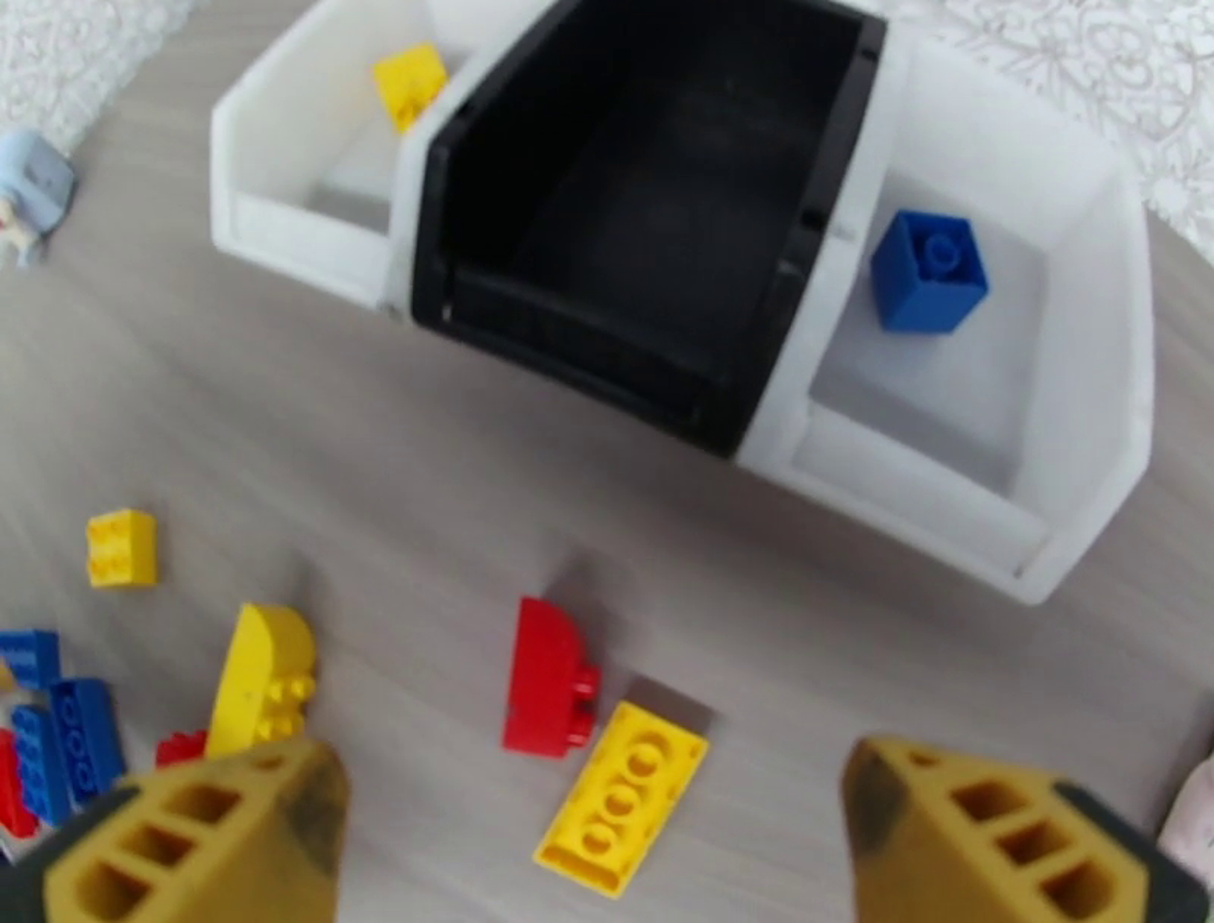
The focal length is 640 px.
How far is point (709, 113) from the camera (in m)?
0.257
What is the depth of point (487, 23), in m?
0.263
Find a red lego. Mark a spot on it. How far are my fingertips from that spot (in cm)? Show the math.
Where the fingertips would meet: pixel (615, 781), depth: about 9.0 cm
Red lego: pixel (554, 683), depth: about 17.8 cm
Forward = object depth - fingertip depth = 17.8 - 9.0 = 8.8 cm
Right of the fingertips: about -1.6 cm
Down from the fingertips: about 1.5 cm
Distance = sqrt(forward^2 + right^2 + down^2) = sqrt(8.8^2 + (-1.6)^2 + 1.5^2) = 9.1 cm
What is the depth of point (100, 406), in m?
0.254
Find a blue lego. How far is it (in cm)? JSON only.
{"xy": [929, 277], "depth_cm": 19.3}
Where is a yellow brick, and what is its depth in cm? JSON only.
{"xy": [642, 764], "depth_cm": 18.9}
